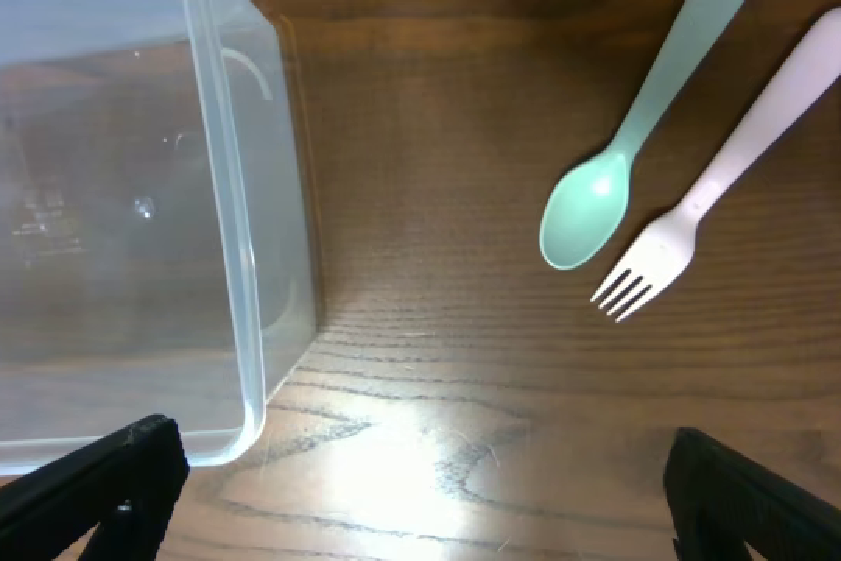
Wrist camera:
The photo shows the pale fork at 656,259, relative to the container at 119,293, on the right.
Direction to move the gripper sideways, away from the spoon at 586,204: left.
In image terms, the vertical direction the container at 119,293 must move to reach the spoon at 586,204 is up.
